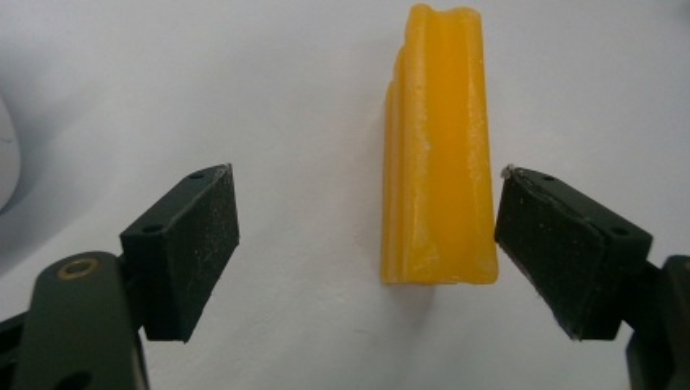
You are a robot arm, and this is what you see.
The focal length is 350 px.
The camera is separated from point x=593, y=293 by 0.072 m.
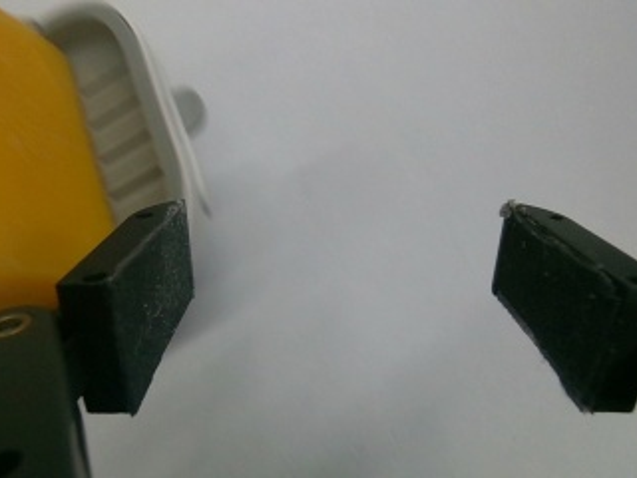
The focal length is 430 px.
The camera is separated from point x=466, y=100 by 0.255 m.
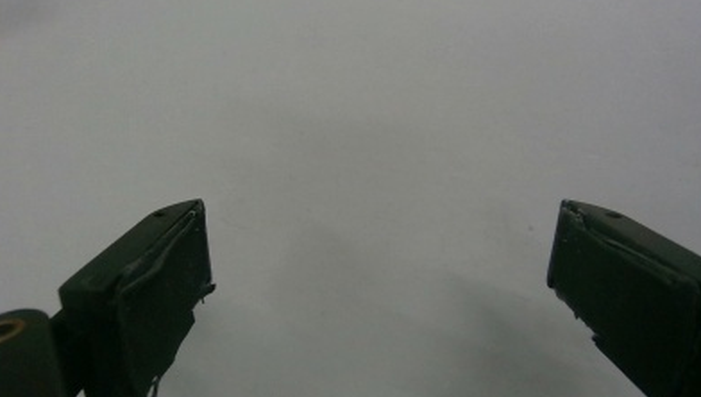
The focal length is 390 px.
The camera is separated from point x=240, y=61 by 0.180 m.
